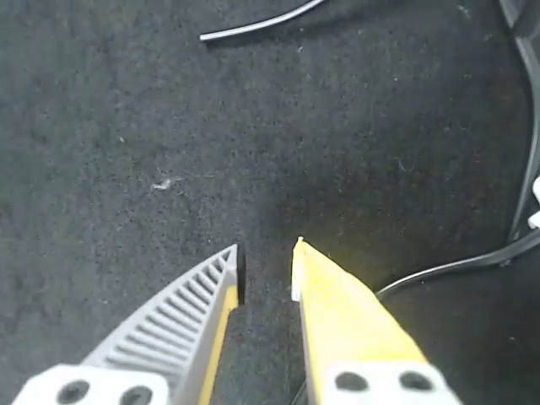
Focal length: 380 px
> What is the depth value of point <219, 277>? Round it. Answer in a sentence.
In camera coordinates, point <219, 277> has a depth of 4 in.
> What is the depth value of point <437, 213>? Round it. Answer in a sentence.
In camera coordinates, point <437, 213> has a depth of 5 in.
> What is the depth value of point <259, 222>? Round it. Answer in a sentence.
In camera coordinates, point <259, 222> has a depth of 6 in.
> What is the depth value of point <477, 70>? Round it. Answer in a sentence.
In camera coordinates, point <477, 70> has a depth of 5 in.
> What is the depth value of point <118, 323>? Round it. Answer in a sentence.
In camera coordinates, point <118, 323> has a depth of 6 in.
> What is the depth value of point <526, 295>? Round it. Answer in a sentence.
In camera coordinates, point <526, 295> has a depth of 5 in.
